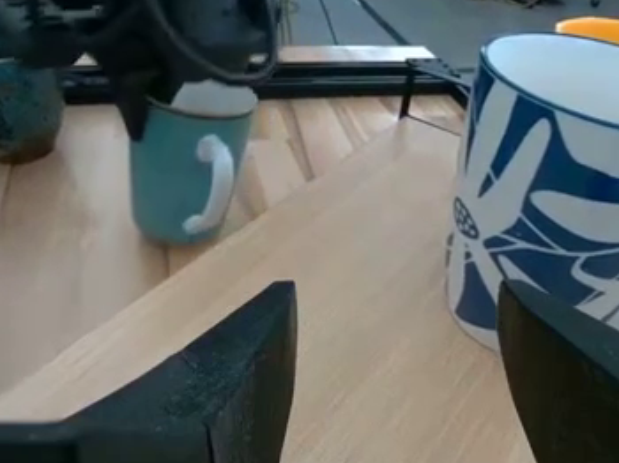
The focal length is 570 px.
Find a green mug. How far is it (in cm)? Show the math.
Pixel: (186, 154)
Edge pixels: (129, 146), (237, 174)
Size in the image = √((237 - 129)² + (174 - 146)²) = 112 px
Real size ≈ 8.1 cm
Distance = focal length · real size / size in the image = 570 · 8.1 / 112 = 41.2 cm
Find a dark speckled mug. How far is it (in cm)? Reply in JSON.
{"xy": [2, 94], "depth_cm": 48.3}
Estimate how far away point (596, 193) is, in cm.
16.9
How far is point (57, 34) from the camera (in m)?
0.306
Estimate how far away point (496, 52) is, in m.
0.199
